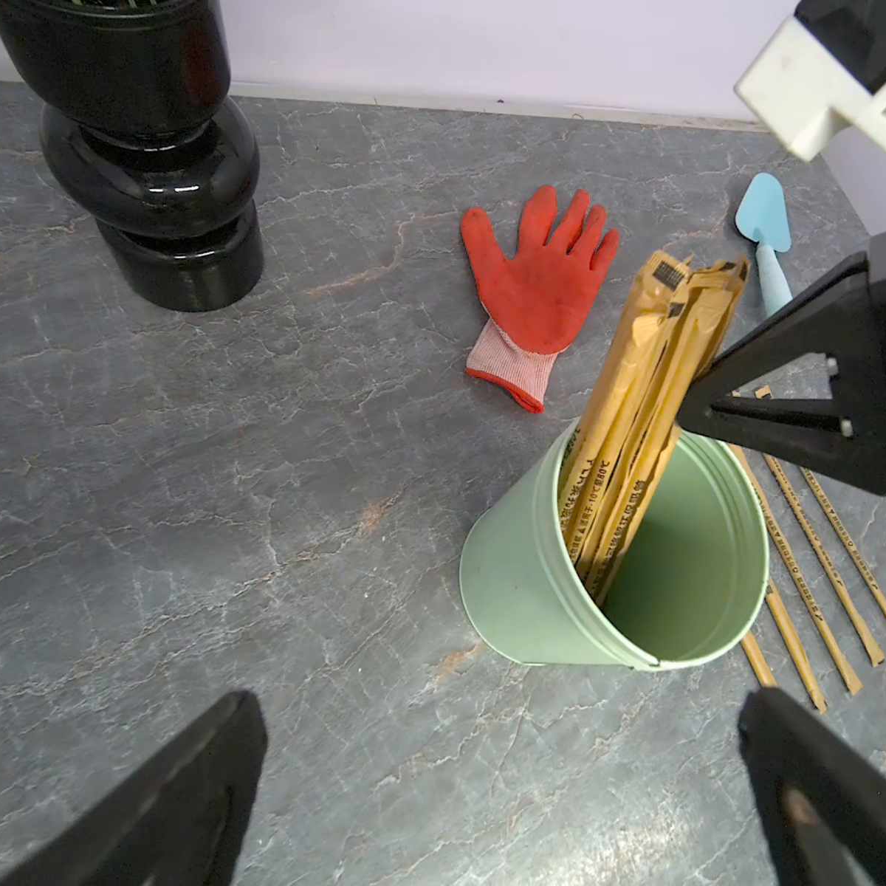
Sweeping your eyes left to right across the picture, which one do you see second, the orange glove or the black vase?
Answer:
the orange glove
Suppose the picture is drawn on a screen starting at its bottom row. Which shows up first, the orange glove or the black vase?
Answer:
the orange glove
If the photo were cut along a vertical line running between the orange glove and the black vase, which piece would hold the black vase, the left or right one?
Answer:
left
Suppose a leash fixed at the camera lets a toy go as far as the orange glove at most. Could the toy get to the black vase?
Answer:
yes
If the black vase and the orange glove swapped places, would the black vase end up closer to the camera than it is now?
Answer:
no
